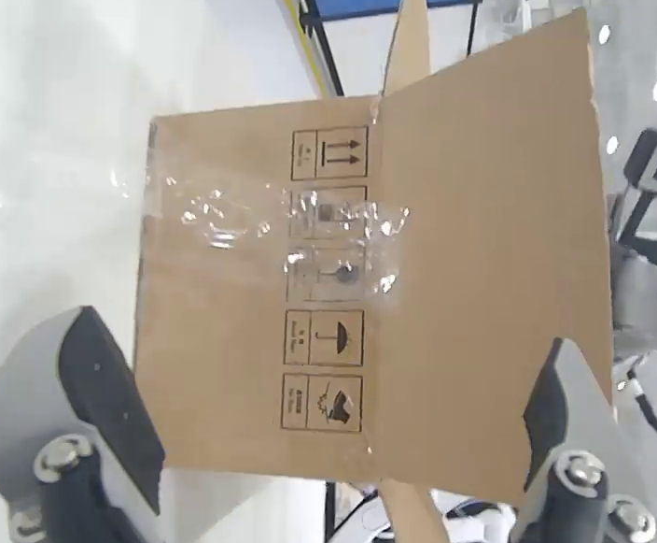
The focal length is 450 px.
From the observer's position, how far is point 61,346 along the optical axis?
0.086 metres

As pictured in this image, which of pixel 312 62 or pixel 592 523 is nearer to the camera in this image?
pixel 592 523

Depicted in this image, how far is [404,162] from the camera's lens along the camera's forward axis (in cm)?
26.6

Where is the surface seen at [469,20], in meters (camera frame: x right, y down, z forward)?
(0.969, -1.727, 3.209)

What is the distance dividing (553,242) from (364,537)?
6.967 feet

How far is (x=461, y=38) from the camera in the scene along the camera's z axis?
337.5 cm

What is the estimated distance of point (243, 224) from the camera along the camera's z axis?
289 mm

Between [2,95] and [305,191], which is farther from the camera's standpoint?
[305,191]

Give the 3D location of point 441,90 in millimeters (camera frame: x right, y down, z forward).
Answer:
(62, -100, 256)

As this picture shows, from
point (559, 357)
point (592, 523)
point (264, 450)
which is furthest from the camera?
point (264, 450)

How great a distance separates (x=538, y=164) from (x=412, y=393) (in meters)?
0.130

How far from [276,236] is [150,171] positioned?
0.107m

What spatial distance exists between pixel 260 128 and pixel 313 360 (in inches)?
6.17

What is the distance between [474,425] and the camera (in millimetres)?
213

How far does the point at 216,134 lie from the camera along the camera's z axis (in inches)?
12.20

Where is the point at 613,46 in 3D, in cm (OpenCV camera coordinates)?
(339.2, -269.2, 543.4)

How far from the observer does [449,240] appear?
240 mm

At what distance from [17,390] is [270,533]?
53.4cm

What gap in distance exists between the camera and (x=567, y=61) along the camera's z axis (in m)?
0.212

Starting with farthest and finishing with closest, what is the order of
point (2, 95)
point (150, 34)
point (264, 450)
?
point (150, 34), point (264, 450), point (2, 95)

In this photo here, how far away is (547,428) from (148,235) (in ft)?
0.895

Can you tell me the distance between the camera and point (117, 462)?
7.7 cm
